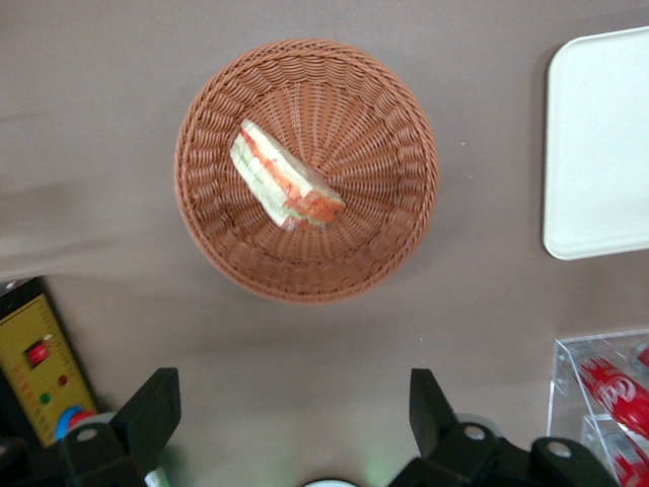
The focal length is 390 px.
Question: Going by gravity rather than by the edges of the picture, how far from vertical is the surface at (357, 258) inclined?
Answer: 42 degrees.

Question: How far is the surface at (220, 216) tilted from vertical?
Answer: 36 degrees.

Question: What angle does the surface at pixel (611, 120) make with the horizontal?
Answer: 0 degrees.

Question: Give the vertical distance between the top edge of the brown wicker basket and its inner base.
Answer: 4.3 cm.

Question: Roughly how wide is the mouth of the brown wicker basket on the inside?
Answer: 27.4 cm.

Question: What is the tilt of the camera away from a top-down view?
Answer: 18 degrees.

